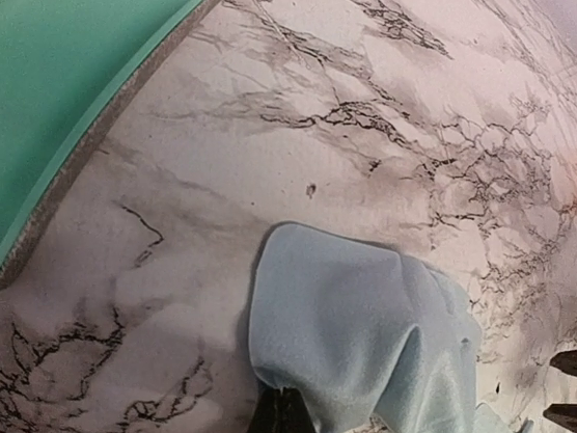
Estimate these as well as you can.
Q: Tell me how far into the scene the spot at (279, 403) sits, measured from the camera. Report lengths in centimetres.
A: Maybe 8.2 centimetres.
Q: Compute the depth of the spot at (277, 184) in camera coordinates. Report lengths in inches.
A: I'd say 4.3 inches.
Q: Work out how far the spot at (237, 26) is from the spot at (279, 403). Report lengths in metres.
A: That's roughly 0.123 metres.
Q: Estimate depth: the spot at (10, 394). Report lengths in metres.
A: 0.062 metres.
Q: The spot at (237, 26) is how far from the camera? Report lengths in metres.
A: Somewhere near 0.115 metres.
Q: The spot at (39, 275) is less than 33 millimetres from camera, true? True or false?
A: false
